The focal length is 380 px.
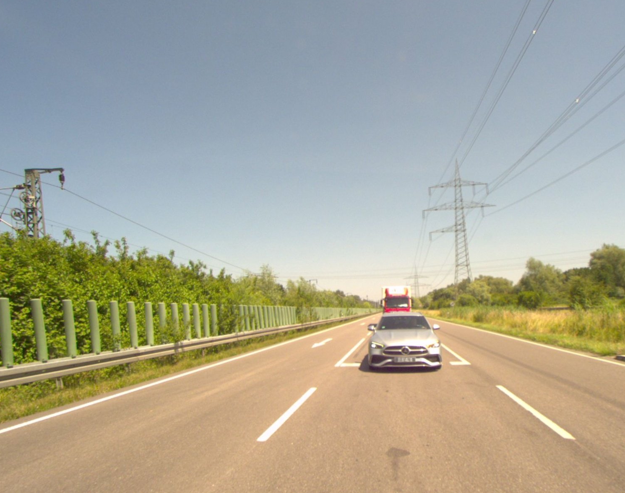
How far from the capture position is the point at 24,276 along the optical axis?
11.3m

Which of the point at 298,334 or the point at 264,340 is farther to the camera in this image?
the point at 298,334

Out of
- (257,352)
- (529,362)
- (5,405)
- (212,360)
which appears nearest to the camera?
(5,405)

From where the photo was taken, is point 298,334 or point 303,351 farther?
point 298,334

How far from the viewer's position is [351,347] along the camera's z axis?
1611 cm

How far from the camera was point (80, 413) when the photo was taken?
6875 millimetres

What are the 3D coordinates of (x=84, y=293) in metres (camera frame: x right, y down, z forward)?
(-7.00, 1.59, 13.09)

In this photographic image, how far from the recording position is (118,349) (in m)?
9.71

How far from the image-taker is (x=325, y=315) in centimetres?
3715

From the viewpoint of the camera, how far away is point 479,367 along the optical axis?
947cm

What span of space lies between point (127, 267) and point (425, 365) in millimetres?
12976

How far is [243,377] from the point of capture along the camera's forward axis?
9.71m

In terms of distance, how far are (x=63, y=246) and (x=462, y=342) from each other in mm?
15885

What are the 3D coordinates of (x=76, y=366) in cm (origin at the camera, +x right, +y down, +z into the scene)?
(-466, 246, 815)

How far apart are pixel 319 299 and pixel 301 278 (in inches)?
146

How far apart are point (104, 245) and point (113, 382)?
7545 mm

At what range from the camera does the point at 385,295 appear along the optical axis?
1328 inches

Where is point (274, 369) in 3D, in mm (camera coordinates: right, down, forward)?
(-1067, 3574, 10888)

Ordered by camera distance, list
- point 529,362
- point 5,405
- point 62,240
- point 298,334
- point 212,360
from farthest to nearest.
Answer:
point 298,334
point 62,240
point 212,360
point 529,362
point 5,405

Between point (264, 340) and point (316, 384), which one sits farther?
point (264, 340)

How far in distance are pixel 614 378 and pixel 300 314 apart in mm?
21714

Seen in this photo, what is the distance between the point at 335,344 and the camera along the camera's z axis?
18029 millimetres

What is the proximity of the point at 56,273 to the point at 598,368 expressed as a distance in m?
15.6
